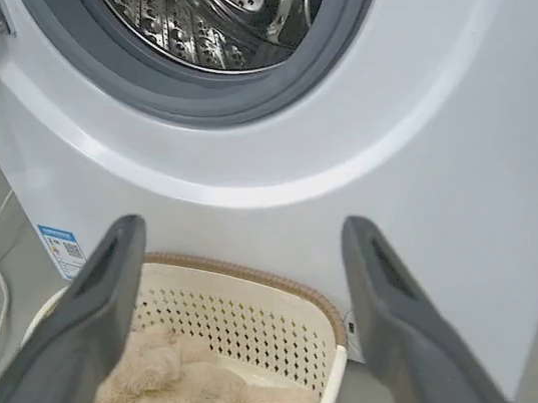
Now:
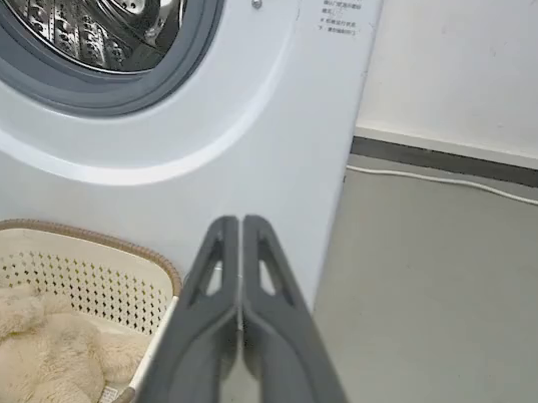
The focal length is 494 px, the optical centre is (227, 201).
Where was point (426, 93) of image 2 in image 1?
out of view
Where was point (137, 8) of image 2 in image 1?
[256, 4]
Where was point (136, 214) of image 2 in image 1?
[279, 240]
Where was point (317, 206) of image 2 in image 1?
out of view
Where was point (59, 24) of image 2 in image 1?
[174, 33]
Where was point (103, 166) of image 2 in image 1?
[236, 186]
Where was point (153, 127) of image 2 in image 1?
[295, 131]
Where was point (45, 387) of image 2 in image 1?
out of view
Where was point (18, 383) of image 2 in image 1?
out of view
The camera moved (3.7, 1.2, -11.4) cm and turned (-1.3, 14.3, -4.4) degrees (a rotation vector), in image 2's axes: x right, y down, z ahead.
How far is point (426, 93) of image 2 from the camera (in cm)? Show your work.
In image 1: out of view, so can't triangulate
Depth by eye ≈ 94.7 cm
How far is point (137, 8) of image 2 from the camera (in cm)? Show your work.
In image 1: (256, 4)
Lens distortion: small
Corrected for the turn = (256, 4) rotated by (1.3, -14.3, 4.4) degrees = (147, -14)
Disparity in y = -14 - 8 = -22 px
Pixels from centre = -14 - 201 = -215 px
Depth = (focal length * move down - pixels from centre * move ahead) / disparity = (494 * 1.2 - (-215) * (-11.4)) / (-22) = (592.8 - 2451) / (-22) = -1858.2 / (-22) = 84.5 cm
